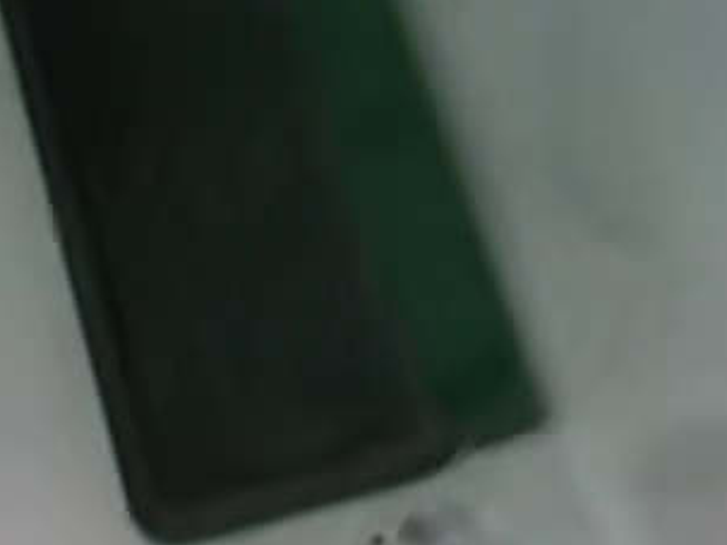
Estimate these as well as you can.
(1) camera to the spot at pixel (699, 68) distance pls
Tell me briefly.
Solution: It's 13.1 inches away.
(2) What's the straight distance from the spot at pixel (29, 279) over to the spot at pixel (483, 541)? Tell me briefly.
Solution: They're about 4.1 inches apart.
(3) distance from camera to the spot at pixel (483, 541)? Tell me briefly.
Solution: Somewhere near 11.3 inches.
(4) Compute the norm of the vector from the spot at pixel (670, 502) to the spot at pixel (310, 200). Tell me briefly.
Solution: Roughly 3.8 inches.
